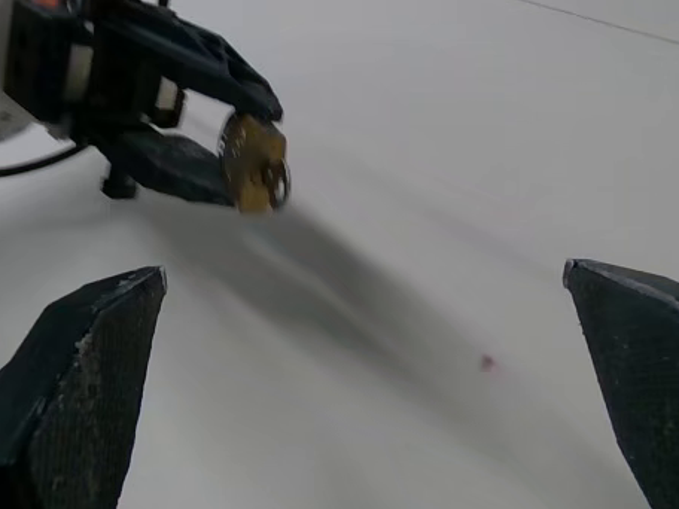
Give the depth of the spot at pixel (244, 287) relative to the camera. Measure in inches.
10.4in
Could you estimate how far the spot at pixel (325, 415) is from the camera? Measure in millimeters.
213mm
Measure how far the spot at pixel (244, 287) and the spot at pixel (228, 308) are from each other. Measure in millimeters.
12mm
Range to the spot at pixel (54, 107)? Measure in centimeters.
19.5cm
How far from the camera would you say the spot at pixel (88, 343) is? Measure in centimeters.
6.8cm
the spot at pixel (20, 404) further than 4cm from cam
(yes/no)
yes
